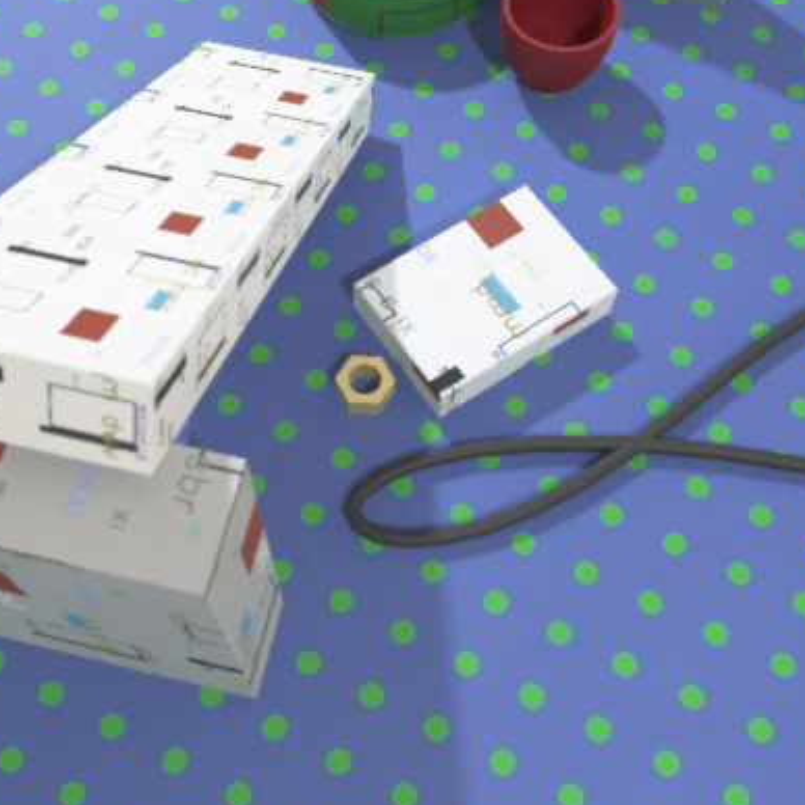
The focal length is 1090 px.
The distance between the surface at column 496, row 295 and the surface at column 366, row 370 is 6 centimetres.
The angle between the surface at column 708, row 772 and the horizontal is 0°.
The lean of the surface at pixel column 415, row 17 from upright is 0°.
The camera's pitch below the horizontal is 65°.
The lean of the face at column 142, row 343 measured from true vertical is 57°.
